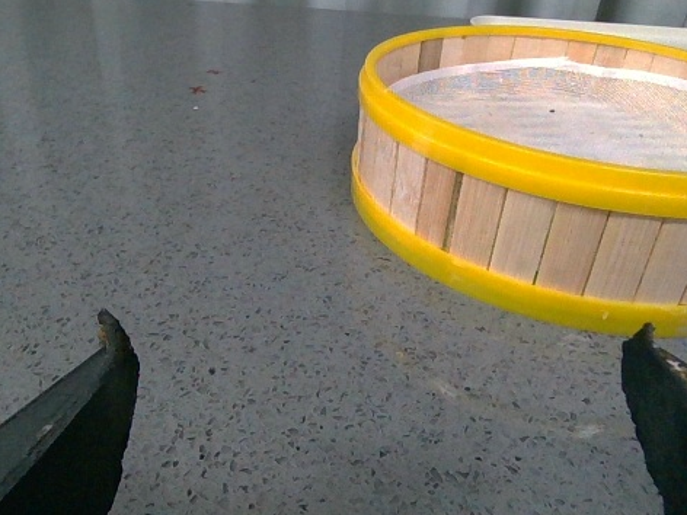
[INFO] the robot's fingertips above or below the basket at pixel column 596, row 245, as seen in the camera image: Below.
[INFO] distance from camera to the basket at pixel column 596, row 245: 205mm.
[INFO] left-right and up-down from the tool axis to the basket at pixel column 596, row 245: 88mm to the right / 36mm down.
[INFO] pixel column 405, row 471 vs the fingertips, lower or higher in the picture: Lower.
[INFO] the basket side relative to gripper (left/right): Right.
